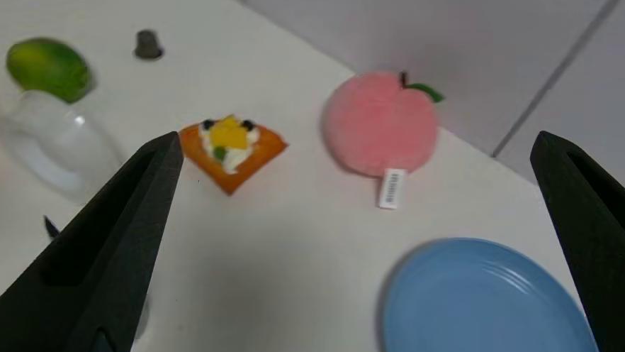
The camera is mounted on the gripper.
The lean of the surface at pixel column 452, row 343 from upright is 90°.
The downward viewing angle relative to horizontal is 54°.
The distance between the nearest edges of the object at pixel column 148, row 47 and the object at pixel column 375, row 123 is 22 centimeters.
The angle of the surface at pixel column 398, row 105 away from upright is 82°.
